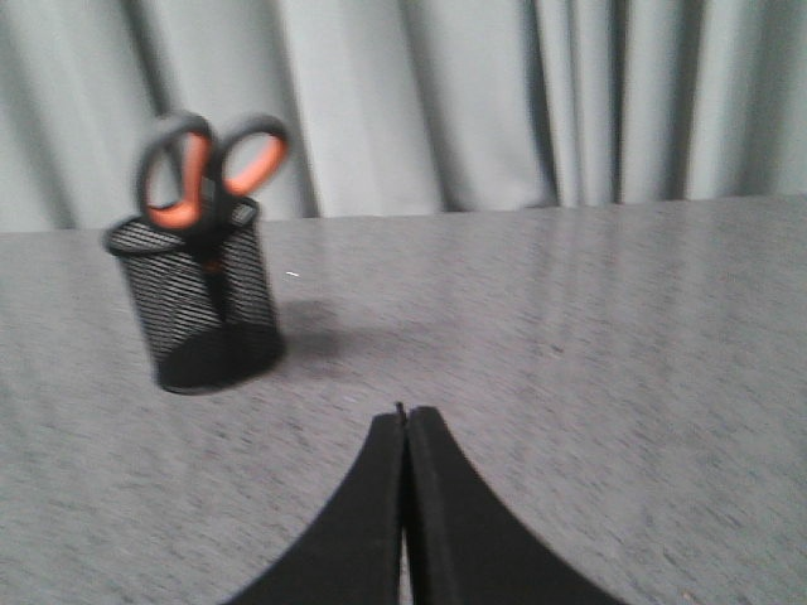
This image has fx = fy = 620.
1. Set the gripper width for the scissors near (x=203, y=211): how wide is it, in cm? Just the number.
6.7
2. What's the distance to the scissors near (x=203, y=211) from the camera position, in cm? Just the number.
31.6
